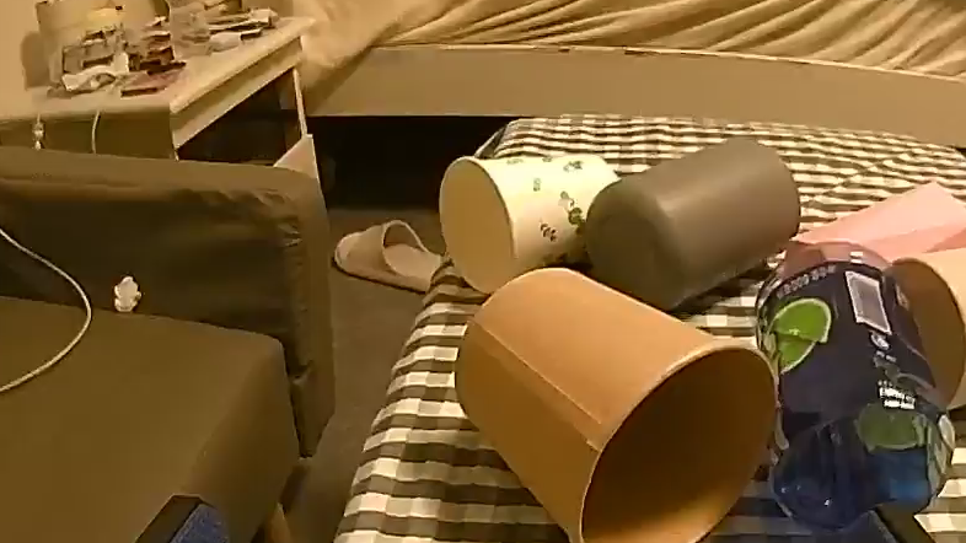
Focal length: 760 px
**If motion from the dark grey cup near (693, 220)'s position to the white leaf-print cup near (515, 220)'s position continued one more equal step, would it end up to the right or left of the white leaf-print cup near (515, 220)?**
left

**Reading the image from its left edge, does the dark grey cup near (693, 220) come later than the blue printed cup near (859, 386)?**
no

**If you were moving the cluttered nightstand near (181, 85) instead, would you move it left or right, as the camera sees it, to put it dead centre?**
right

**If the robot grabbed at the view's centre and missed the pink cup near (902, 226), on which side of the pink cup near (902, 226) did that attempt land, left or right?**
left

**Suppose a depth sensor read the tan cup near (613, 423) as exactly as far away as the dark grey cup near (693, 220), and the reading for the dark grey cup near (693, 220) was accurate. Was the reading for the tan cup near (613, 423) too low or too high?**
too high

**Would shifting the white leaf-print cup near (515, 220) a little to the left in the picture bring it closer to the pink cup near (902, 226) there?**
no

